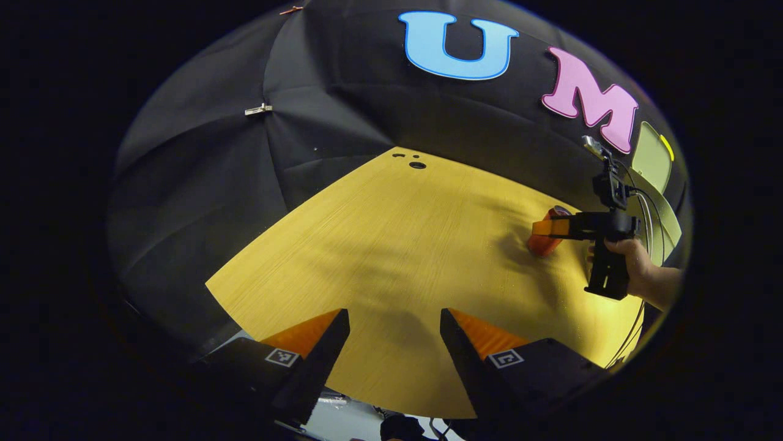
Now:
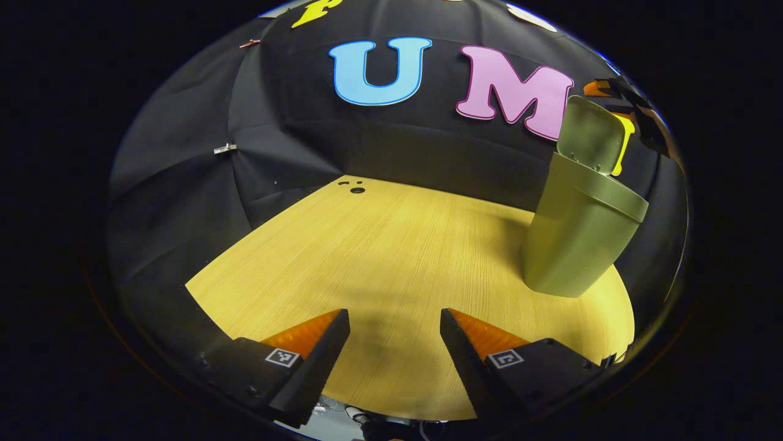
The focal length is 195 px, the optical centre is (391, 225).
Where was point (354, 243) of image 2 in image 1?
[437, 233]
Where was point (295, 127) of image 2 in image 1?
[347, 90]
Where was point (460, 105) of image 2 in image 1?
[546, 98]
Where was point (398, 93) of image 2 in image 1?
[482, 71]
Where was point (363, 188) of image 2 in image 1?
[423, 164]
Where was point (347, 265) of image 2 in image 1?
[437, 261]
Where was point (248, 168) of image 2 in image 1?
[284, 132]
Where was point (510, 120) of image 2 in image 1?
[589, 123]
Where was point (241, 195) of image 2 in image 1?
[273, 163]
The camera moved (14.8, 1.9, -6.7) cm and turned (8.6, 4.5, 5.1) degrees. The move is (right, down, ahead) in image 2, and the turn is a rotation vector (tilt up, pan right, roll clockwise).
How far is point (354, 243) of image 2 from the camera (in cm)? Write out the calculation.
In image 1: (437, 233)
Lens distortion: small
Without the rotation = (437, 233) rotated by (-8.6, -4.5, -5.1) degrees = (424, 259)
Shift in x = 424 − 354 = 70 px
Pixels from centre = 424 − 391 = 33 px
Depth = (focal length × move right − pixels from centre × move ahead) / shift = (195 × 14.8 − 33 × (-6.7)) / 70 = (2886 − (-221.1)) / 70 = 3107.1 / 70 = 44.4 cm
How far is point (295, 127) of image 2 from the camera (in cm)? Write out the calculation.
In image 1: (347, 90)
Lens distortion: too large to triangulate
Depth ≈ 62.3 cm
